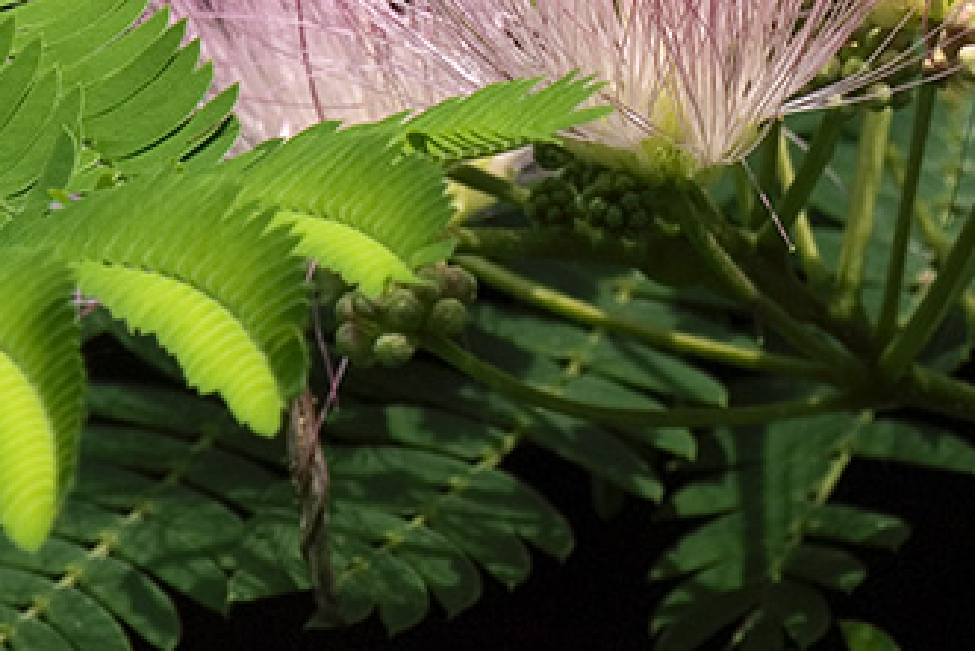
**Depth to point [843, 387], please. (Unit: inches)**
Looks like 9.6 inches.

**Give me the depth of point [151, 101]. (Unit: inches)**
Roughly 8.5 inches from the viewpoint.

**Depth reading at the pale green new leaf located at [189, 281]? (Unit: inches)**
7.5 inches, roughly.

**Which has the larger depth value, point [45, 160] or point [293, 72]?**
Point [293, 72] is the farther one.

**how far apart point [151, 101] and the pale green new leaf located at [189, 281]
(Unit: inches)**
About 1.1 inches apart.

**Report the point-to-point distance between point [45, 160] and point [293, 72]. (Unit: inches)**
They're about 1.7 inches apart.

